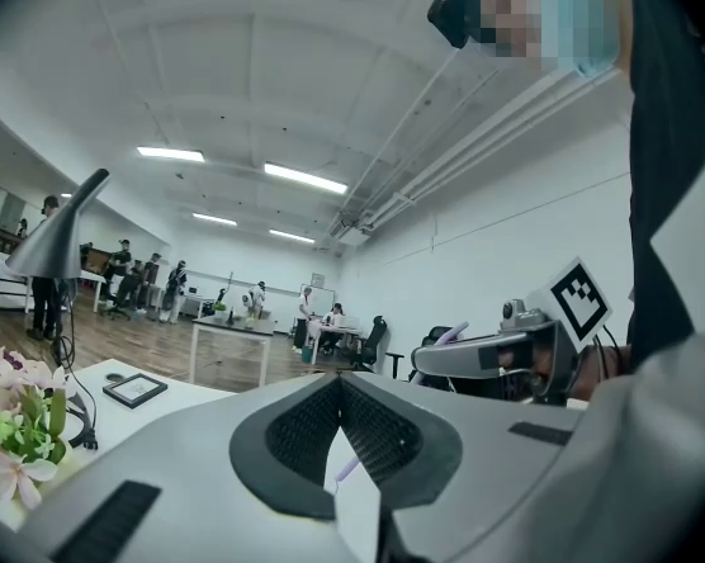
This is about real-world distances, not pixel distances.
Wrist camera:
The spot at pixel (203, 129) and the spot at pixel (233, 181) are 1.41 metres apart.
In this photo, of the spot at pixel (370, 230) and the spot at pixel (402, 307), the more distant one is the spot at pixel (370, 230).
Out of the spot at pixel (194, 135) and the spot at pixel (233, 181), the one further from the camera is the spot at pixel (233, 181).
